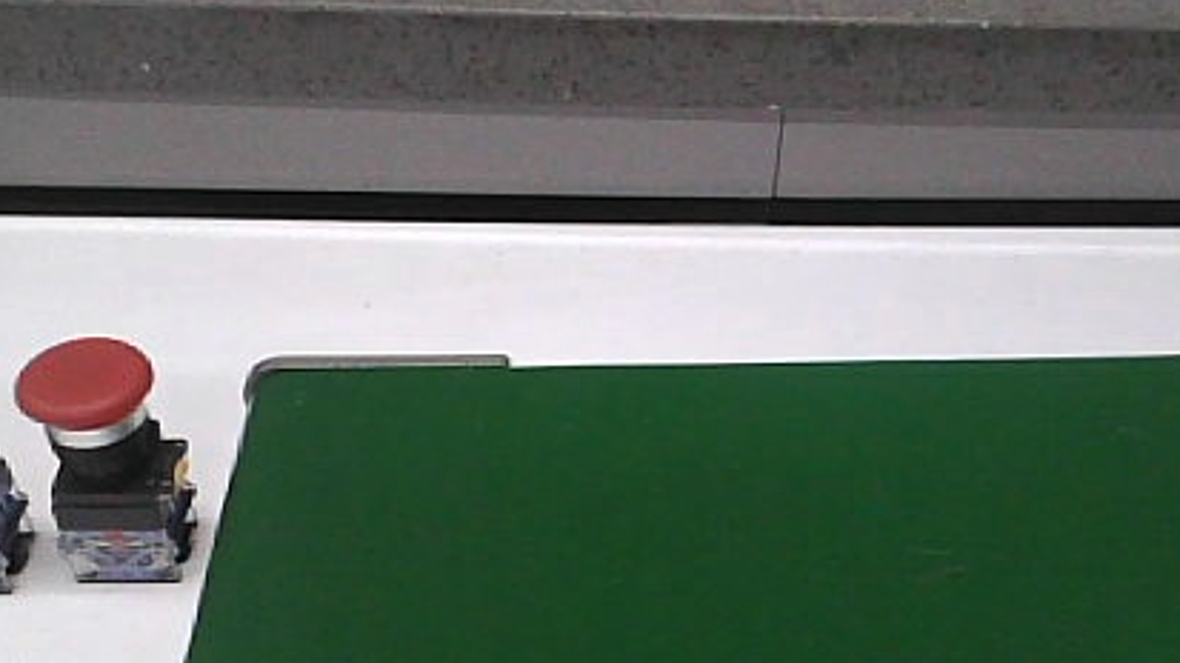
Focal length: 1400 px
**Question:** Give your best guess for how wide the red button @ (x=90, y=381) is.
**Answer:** roughly 37 mm

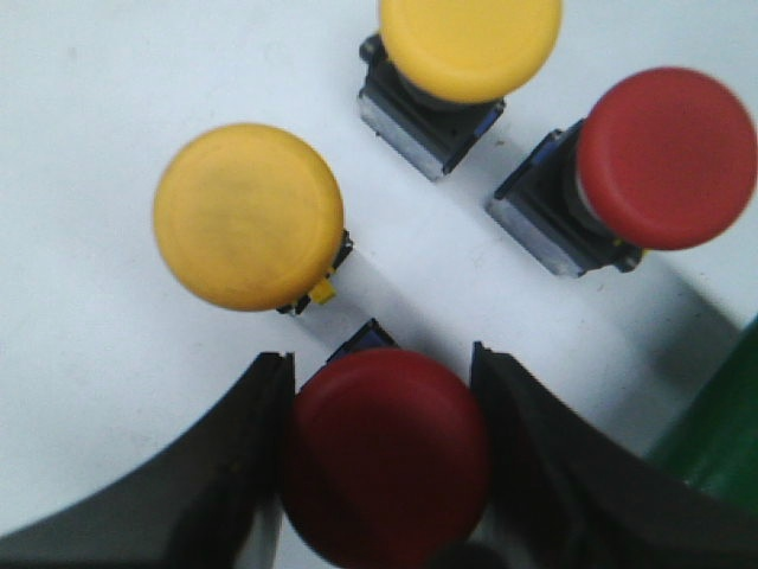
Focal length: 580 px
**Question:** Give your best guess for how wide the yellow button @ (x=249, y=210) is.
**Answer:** roughly 37 mm

